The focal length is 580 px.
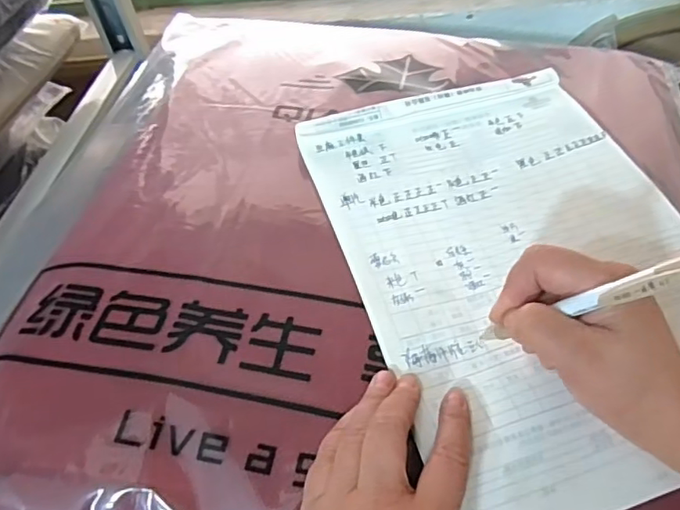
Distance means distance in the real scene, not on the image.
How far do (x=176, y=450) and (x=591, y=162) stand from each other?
0.32 meters

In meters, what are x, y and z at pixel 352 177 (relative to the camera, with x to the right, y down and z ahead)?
(0.009, -0.053, 0.394)

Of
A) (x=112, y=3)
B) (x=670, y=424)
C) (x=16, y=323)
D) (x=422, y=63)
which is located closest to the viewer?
(x=670, y=424)

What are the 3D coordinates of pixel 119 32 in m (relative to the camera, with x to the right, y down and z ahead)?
(-0.281, -0.284, 0.752)

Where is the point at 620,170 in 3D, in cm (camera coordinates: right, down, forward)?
(19.1, -5.7, 38.9)

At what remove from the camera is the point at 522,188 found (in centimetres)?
39.0

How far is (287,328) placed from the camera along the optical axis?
0.33 m

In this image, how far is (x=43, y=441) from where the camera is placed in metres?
0.29

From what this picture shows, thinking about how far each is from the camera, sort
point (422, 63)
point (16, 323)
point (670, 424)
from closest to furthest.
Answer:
1. point (670, 424)
2. point (16, 323)
3. point (422, 63)

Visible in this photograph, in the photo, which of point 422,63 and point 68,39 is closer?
point 422,63

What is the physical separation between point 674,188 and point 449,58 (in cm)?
22.4

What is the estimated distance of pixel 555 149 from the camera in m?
0.41

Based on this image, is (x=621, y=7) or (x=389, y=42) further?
(x=621, y=7)

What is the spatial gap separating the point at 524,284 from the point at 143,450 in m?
0.20

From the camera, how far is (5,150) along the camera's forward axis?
746 mm

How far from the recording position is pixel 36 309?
0.34 metres

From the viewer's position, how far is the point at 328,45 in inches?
21.23

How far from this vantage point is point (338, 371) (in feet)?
1.02

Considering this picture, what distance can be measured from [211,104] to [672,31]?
648 mm

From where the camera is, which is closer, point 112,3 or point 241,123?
point 241,123

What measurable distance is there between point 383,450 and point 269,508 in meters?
0.07

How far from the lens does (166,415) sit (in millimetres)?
296

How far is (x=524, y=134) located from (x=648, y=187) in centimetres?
9.2
